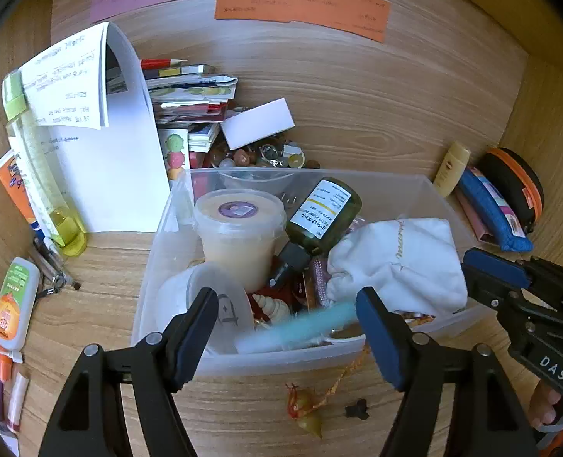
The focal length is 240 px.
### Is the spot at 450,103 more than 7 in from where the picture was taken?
Yes.

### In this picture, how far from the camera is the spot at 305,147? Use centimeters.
32.0 cm.

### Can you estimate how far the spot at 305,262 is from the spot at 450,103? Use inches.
13.7 in.

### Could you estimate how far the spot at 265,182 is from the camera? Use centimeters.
21.2 cm.

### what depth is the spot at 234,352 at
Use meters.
0.120 m.

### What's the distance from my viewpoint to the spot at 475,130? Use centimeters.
29.5 cm.

